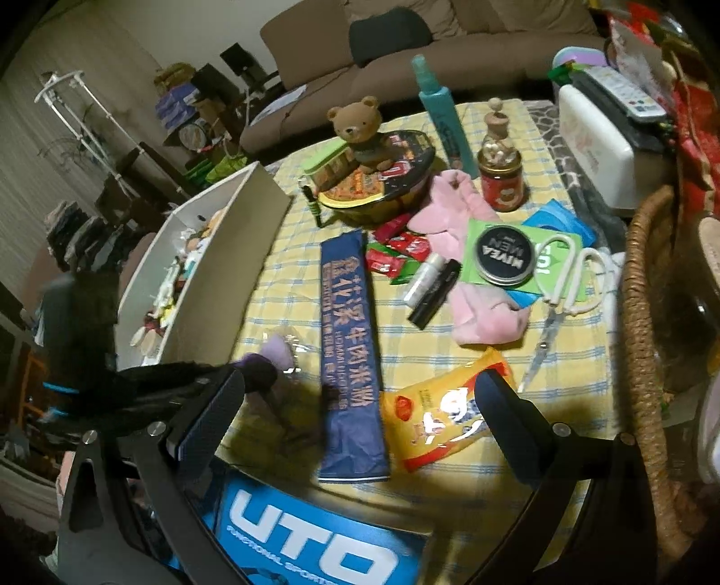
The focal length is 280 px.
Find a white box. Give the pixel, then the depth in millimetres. column 216, row 252, 323 mm
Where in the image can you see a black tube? column 434, row 293
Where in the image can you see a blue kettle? The camera can't see the blue kettle from here.
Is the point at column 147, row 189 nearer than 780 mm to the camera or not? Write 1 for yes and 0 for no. 0
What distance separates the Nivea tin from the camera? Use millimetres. about 215 mm
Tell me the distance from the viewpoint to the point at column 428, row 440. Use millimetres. about 174 mm
